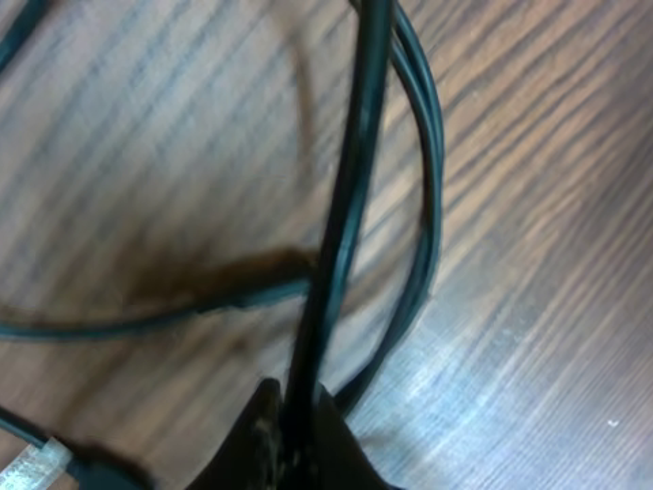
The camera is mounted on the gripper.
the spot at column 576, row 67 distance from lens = 145 mm
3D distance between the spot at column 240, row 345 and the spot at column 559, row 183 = 116 mm
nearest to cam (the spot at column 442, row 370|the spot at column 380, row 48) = The spot at column 380, row 48
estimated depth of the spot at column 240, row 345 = 133 mm
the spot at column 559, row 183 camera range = 150 mm
